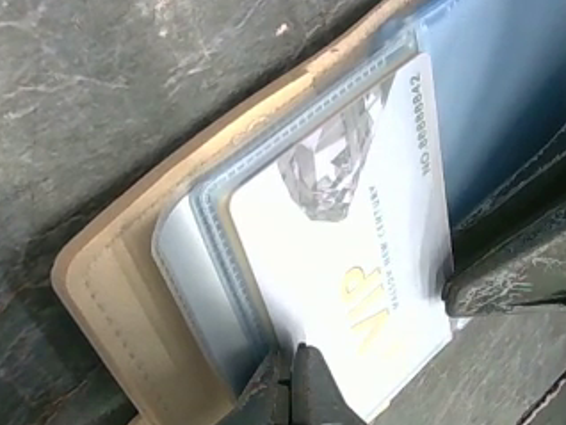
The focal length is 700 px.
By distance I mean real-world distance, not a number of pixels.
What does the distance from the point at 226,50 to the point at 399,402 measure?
128mm

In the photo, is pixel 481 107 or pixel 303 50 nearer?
pixel 303 50

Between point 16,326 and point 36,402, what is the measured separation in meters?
0.015

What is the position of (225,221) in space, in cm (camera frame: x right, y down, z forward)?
(-1.0, 0.2, 12.4)

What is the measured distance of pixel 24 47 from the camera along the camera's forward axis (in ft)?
0.314

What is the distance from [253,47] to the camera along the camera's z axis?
4.89 inches

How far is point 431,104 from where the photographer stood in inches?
5.97

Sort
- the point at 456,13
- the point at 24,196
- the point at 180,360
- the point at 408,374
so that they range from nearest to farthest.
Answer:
the point at 24,196, the point at 180,360, the point at 456,13, the point at 408,374

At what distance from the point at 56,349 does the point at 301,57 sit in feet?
0.224

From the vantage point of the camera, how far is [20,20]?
0.094m

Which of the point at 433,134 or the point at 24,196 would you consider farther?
the point at 433,134

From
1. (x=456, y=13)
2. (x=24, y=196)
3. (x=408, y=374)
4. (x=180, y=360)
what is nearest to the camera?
(x=24, y=196)

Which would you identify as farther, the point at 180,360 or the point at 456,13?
the point at 456,13

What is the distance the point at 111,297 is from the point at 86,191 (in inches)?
0.71

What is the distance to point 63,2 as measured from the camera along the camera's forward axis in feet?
0.321

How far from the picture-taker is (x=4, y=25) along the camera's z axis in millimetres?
93

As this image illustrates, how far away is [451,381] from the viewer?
0.748ft

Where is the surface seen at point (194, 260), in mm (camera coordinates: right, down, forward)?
(-15, 8, 122)

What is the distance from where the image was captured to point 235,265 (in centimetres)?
12.9

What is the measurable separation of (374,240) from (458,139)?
3.5cm

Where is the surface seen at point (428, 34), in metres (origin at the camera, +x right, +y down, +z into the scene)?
(0.030, -0.037, 0.147)

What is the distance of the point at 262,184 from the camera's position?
127 millimetres

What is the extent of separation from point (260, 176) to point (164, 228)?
2.1 cm
